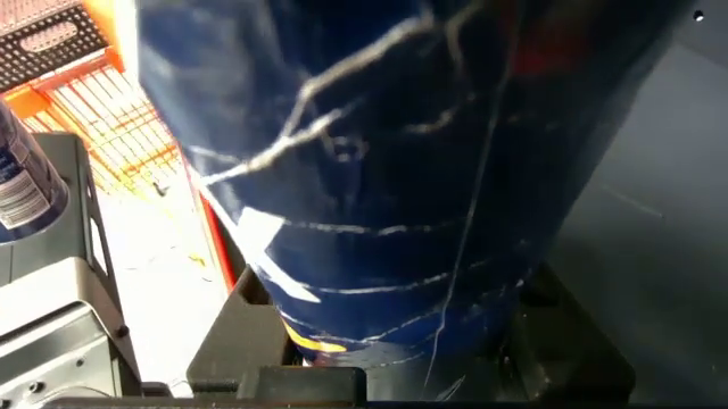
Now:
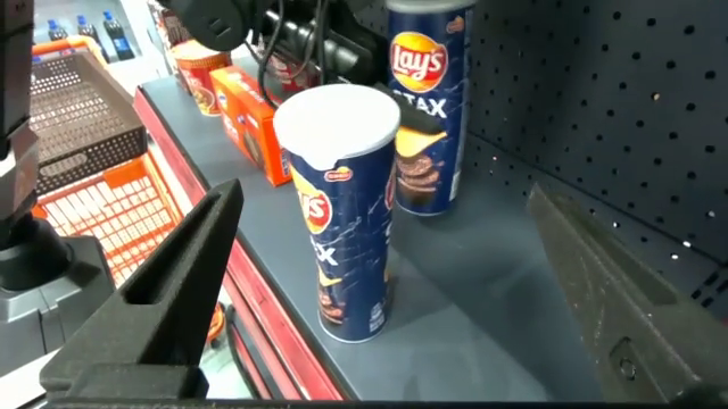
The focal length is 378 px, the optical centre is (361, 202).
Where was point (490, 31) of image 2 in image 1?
out of view
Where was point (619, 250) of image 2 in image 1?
on the gripper
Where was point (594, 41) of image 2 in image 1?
out of view
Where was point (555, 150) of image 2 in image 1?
out of view
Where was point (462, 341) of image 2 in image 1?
out of view
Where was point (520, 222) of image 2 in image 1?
out of view
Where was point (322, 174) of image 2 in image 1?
out of view
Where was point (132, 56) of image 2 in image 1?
out of view
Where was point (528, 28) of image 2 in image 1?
out of view
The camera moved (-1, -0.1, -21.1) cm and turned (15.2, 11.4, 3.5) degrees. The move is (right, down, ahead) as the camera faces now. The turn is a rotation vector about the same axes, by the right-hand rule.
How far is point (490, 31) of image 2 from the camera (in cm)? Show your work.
Match in image 1: out of view, so can't triangulate
Depth by eye ≈ 38.6 cm
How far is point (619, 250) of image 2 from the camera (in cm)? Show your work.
Match in image 1: it moves with the camera, so can't triangulate
Depth by eye ≈ 8.7 cm
